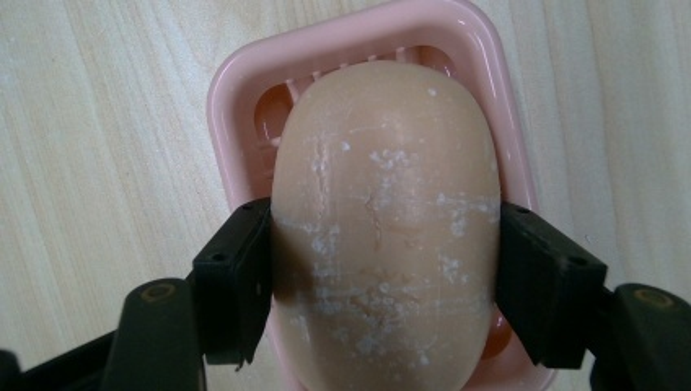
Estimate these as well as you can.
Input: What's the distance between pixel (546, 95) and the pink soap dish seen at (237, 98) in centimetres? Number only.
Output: 10.4
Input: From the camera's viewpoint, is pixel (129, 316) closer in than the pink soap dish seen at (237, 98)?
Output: yes
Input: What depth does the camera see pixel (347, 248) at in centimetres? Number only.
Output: 7.3
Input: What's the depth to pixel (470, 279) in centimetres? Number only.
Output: 7.5
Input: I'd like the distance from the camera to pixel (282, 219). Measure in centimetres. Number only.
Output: 7.8
